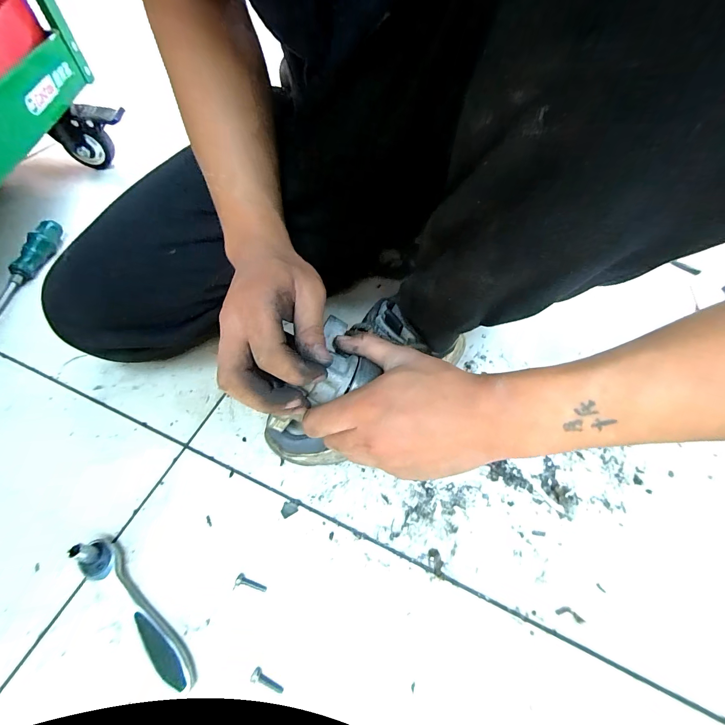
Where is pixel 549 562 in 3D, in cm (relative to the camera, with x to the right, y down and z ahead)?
(18.3, 19.5, 32.2)

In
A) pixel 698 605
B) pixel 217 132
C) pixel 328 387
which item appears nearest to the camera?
pixel 328 387

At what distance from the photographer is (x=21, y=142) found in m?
0.447

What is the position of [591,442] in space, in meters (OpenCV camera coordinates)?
(0.125, 0.044, 0.180)

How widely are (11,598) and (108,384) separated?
0.207 m

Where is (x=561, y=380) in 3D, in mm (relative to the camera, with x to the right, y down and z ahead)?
(110, 10, 182)

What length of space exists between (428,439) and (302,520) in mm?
202

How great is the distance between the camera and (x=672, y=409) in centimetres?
15.7

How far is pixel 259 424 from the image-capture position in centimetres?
37.9

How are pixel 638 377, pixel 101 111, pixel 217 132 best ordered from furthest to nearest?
pixel 101 111 > pixel 217 132 > pixel 638 377

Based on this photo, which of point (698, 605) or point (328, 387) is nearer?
point (328, 387)

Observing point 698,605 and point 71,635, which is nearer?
point 71,635

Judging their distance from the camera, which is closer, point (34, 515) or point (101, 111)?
point (34, 515)

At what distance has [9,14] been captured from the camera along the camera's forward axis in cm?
44.5

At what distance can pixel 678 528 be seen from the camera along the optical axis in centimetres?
34.7

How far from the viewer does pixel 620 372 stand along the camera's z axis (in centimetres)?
17.0

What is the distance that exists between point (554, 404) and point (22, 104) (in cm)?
72.6

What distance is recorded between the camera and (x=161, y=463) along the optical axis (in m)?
0.349

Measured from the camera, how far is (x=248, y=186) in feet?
0.855

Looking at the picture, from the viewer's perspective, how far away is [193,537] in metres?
0.315

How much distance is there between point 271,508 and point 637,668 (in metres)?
0.351

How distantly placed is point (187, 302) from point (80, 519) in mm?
230

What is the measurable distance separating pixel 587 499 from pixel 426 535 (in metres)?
0.183
